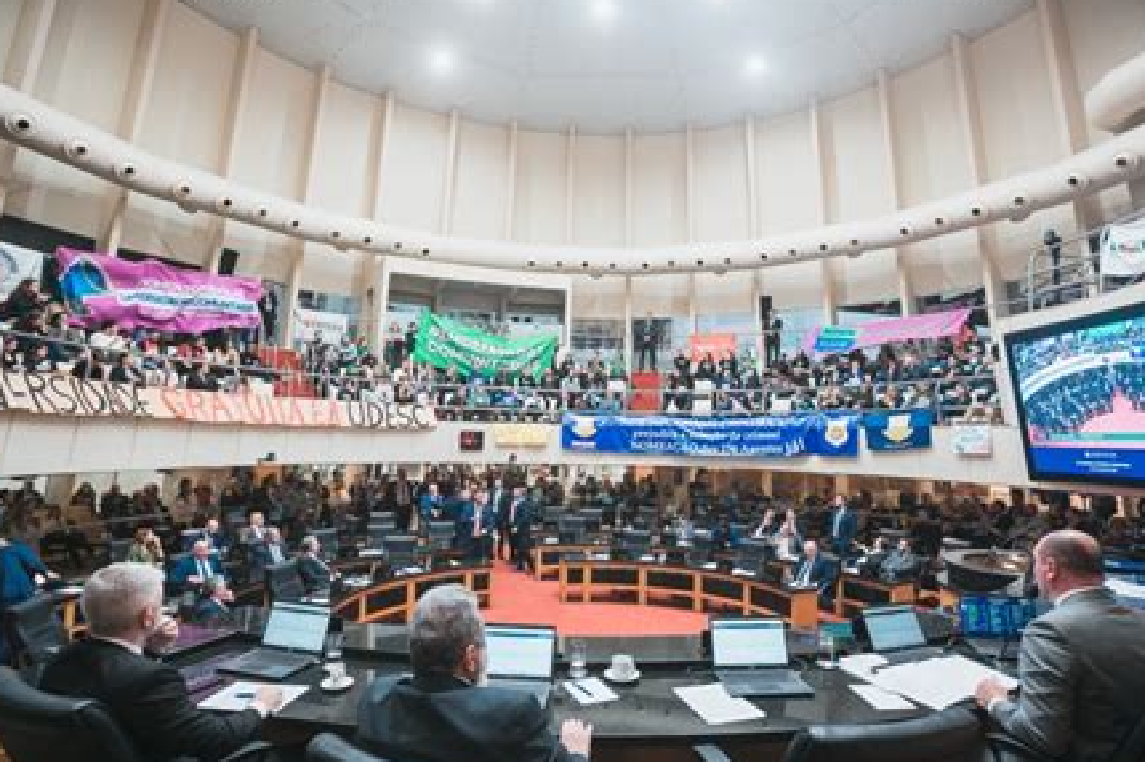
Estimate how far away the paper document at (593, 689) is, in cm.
286.1
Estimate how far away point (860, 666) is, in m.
3.19
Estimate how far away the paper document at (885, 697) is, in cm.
276.0
